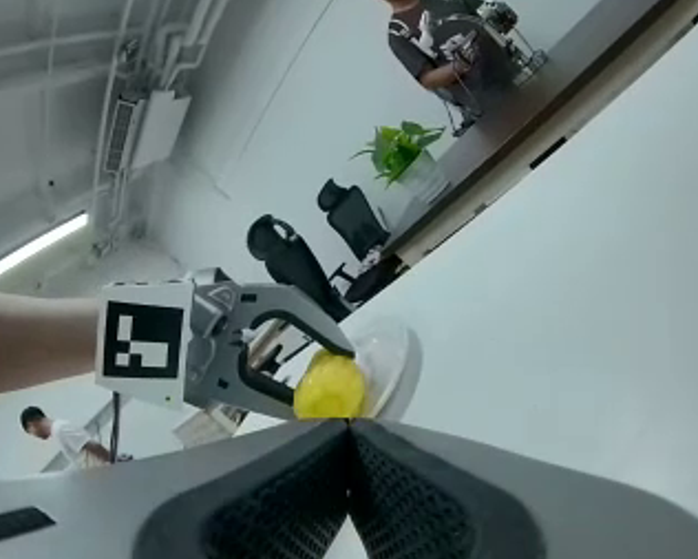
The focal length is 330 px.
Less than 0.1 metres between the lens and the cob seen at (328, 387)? No
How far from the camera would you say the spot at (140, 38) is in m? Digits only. 2.23
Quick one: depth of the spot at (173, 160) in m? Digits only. 3.74
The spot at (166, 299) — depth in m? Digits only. 0.22
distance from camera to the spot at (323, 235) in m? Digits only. 3.47
